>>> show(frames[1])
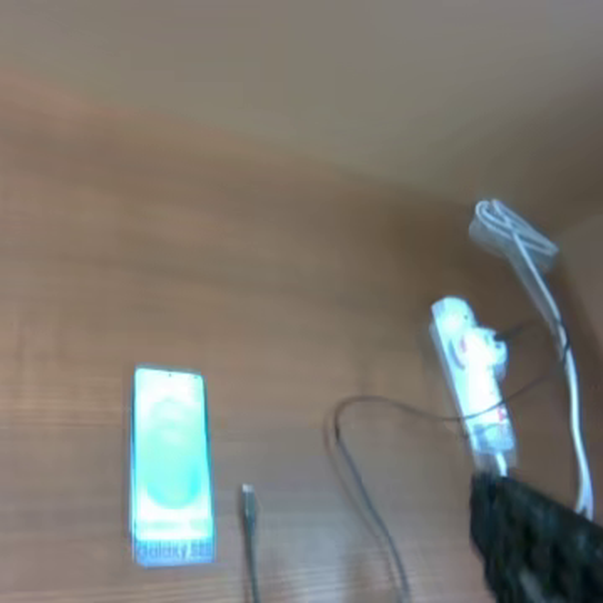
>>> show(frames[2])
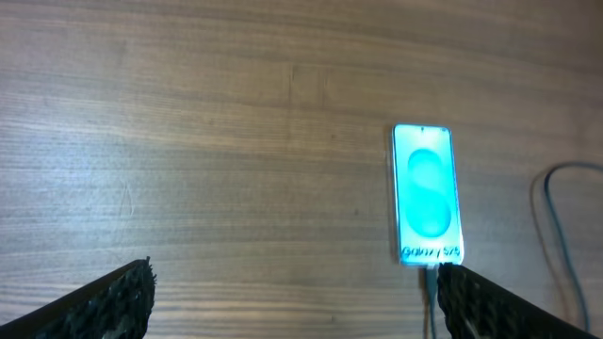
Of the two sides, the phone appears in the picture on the right.
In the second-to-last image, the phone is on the left.
